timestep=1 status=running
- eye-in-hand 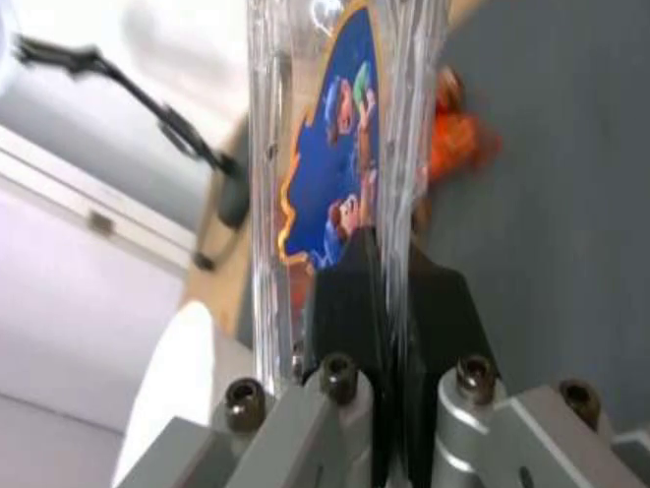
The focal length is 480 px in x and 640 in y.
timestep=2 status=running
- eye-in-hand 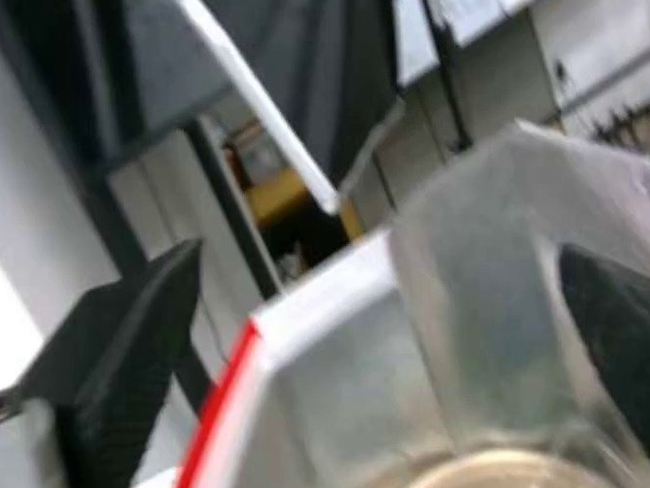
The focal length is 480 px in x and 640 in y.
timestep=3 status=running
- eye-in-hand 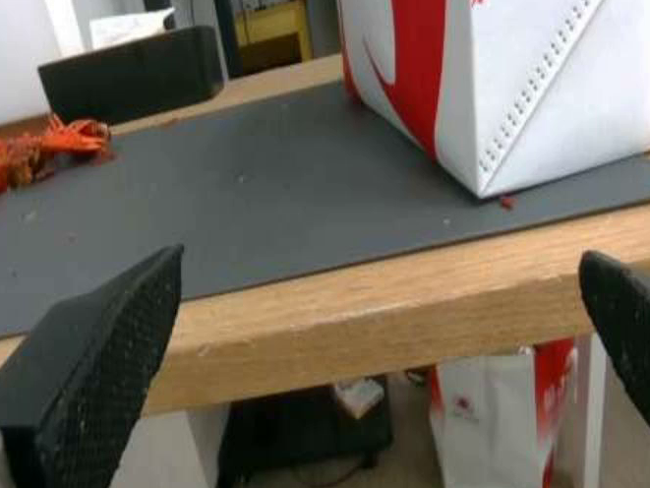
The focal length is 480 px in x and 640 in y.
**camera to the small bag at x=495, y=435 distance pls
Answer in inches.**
38 in

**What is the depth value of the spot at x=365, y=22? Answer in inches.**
12 in

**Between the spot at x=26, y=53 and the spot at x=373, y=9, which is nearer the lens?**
the spot at x=373, y=9

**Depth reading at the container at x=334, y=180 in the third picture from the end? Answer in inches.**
6 in

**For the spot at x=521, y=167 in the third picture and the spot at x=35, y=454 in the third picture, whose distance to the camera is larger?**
the spot at x=521, y=167 in the third picture

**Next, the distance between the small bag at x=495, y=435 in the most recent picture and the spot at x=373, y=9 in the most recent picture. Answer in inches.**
33 in

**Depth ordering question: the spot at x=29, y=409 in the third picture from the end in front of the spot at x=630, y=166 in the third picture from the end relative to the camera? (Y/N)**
N

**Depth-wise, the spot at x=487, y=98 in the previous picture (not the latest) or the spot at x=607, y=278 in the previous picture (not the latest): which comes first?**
the spot at x=607, y=278 in the previous picture (not the latest)

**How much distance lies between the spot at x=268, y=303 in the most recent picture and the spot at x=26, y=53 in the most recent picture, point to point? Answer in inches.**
31 in

